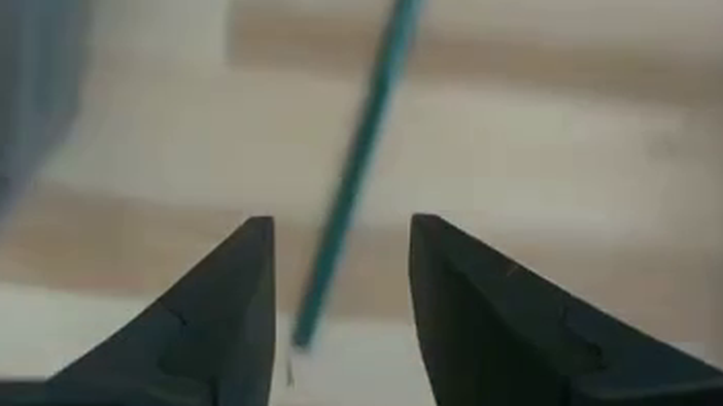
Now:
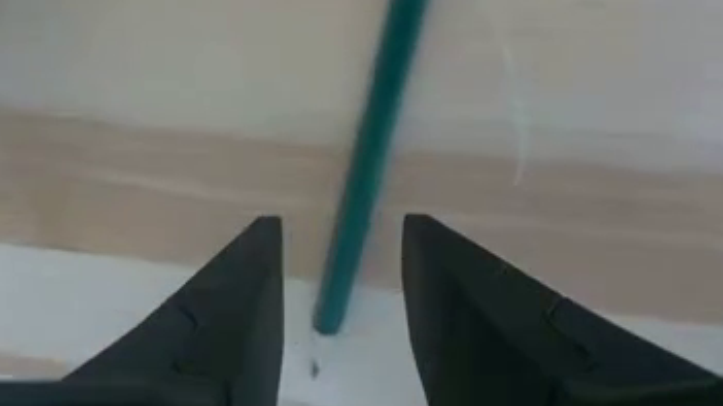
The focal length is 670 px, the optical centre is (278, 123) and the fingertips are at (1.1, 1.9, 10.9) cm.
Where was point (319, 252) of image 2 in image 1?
[297, 292]
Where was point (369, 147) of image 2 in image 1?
[336, 225]
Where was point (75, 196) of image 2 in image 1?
[134, 258]
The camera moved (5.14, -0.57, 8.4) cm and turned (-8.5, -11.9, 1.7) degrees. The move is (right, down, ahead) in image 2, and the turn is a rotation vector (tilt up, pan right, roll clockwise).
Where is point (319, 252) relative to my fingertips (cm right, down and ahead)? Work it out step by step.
Match in image 1: (297, 292)
Lens distortion: small
Corrected for the turn = (297, 292) rotated by (8.5, 11.9, -1.7) degrees = (441, 190)
Shift in x = 441 - 319 = 122 px
Pixels from centre = 441 - 278 = 163 px
Depth = (focal length × move right - pixels from centre × move ahead) / shift = (670 × 5.14 - 163 × 8.4) / 122 = (3443.8 - 1369.2) / 122 = 2074.6 / 122 = 17.0 cm
Right of the camera = (x - centre x) × depth / focal length = (319 - 278) × 17.0 / 670 = 1.0 cm
Down from the camera = (y - centre y) × depth / focal length = (252 - 123) × 17.0 / 670 = 3.3 cm
From the fingertips = (right, down, depth) - fingertips = (1.0, 3.3, 17.0) - (1.1, 1.9, 10.9) = (-0.1, 1.4, 6.1) cm
Would the fingertips close on that exact spot? no
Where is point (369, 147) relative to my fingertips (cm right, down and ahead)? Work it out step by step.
Match in image 1: (336, 225)
Lens distortion: small
Corrected for the turn = (336, 225) rotated by (8.5, 11.9, -1.7) degrees = (481, 123)
Shift in x = 481 - 369 = 112 px
Pixels from centre = 481 - 278 = 203 px
Depth = (focal length × move right - pixels from centre × move ahead) / shift = (670 × 5.14 - 203 × 8.4) / 112 = (3443.8 - 1705.2) / 112 = 1738.6 / 112 = 15.5 cm
Right of the camera = (x - centre x) × depth / focal length = (369 - 278) × 15.5 / 670 = 2.1 cm
Down from the camera = (y - centre y) × depth / focal length = (147 - 123) × 15.5 / 670 = 0.6 cm
From the fingertips = (right, down, depth) - fingertips = (2.1, 0.6, 15.5) - (1.1, 1.9, 10.9) = (1.0, -1.3, 4.6) cm
Would the fingertips close on that exact spot? no
